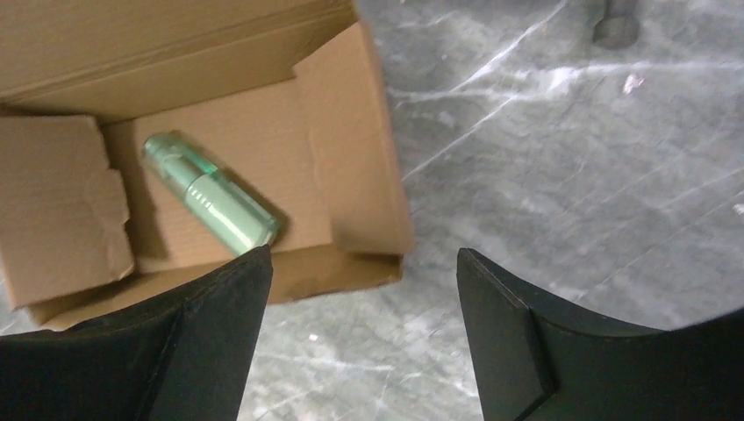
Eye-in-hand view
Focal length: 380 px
Considering only the image's vertical axis, to reach the bottle @ [236, 218], which way does the hammer @ [618, 26] need to move?
Down.
With fingertips that can travel 0.2 m in a straight line, would the gripper manage to reach the box @ [246, 74]?
Yes.
Toward which side of the frame must the bottle @ [236, 218] be moved to get to the hammer @ [618, 26]? Say left or right.
Right.
